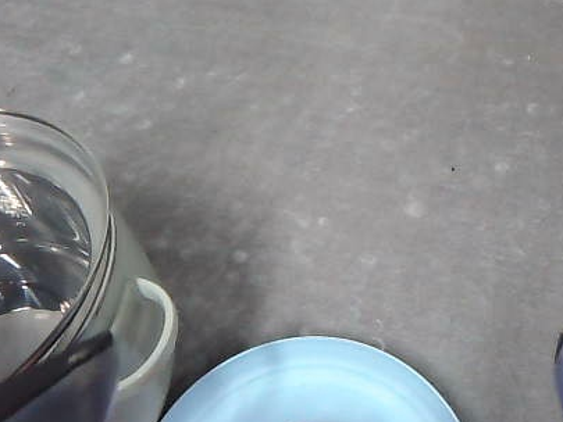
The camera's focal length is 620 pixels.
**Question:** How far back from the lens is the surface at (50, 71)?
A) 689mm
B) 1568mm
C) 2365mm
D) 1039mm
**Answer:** A)

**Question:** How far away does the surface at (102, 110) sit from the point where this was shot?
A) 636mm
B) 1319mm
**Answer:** A)

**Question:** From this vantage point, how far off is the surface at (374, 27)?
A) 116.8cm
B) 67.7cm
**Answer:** B)

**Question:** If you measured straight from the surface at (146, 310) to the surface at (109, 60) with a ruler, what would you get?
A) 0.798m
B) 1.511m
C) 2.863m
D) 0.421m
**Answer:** D)

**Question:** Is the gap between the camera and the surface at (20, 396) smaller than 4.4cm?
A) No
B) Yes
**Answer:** A)

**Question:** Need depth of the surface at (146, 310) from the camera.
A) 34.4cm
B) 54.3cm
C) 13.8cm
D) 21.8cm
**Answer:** A)

